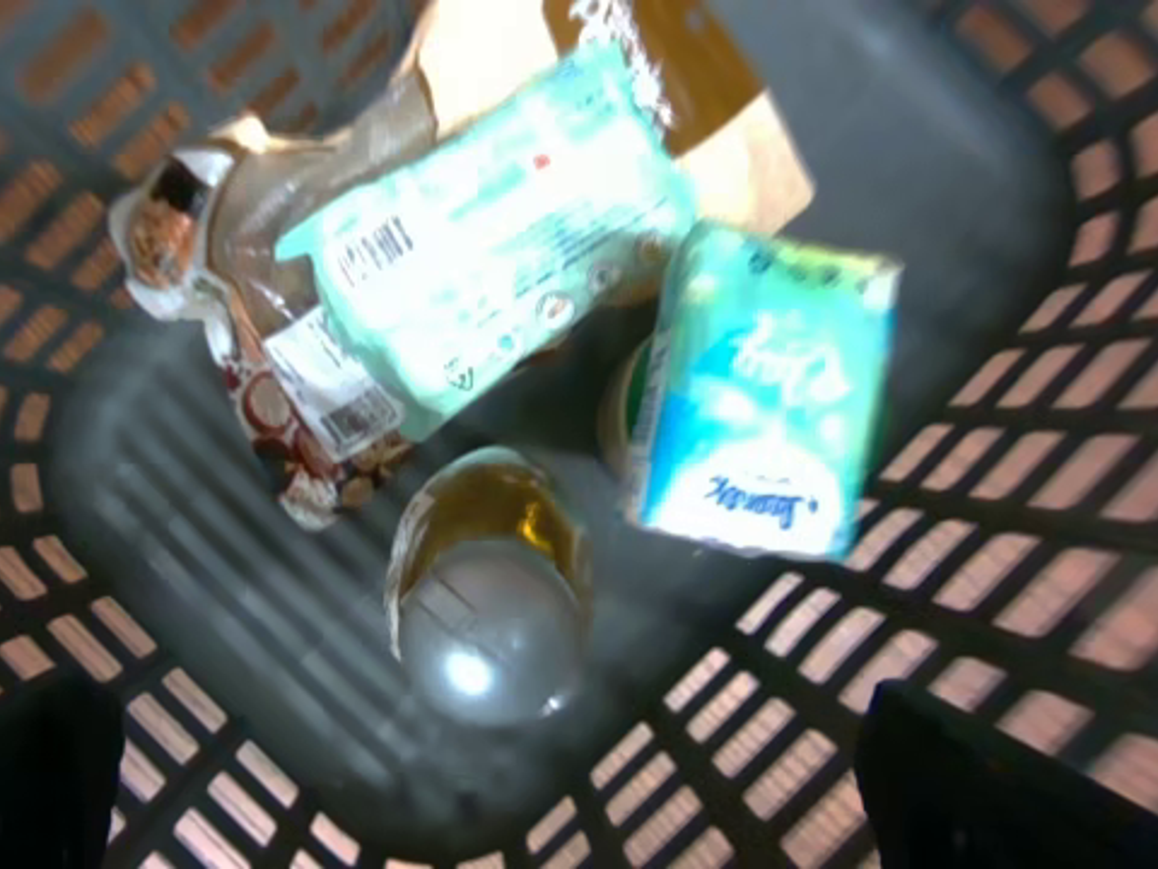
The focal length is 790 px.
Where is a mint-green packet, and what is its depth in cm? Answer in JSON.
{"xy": [770, 353], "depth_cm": 18.2}
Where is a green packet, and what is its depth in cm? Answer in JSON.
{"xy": [469, 252], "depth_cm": 24.2}
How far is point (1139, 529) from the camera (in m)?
0.171
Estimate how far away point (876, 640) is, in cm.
21.1
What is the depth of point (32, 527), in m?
0.266
